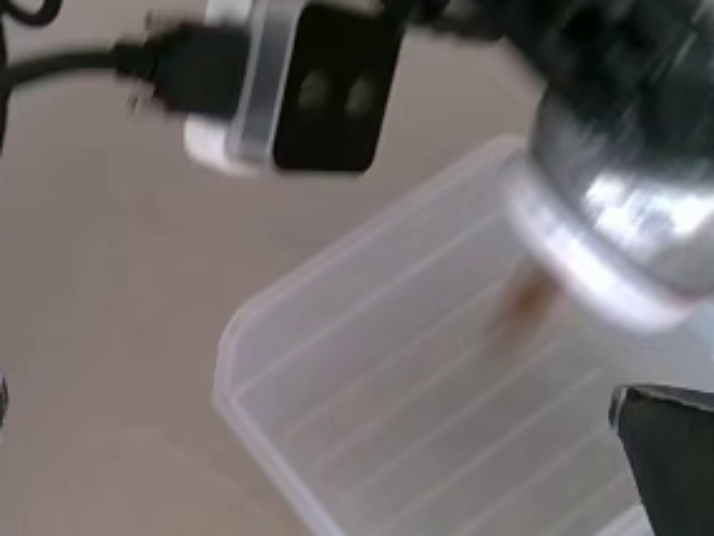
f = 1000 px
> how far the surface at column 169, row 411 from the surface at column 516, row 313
About 10.3 cm
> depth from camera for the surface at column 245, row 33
About 19.3 cm
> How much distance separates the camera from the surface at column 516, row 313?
About 28.8 cm
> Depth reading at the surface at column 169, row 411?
About 28.2 cm
